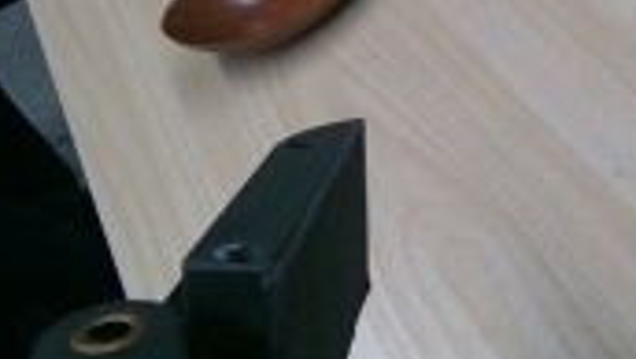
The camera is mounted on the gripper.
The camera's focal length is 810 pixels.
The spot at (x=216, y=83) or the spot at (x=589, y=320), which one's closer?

spot at (x=589, y=320)

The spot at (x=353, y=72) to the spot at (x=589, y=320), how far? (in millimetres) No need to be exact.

96

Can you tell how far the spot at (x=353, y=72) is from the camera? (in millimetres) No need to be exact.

216

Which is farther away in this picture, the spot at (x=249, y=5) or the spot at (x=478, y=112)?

spot at (x=249, y=5)

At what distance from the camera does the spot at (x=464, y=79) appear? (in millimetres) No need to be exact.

195

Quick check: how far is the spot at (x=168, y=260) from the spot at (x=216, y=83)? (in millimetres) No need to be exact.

56

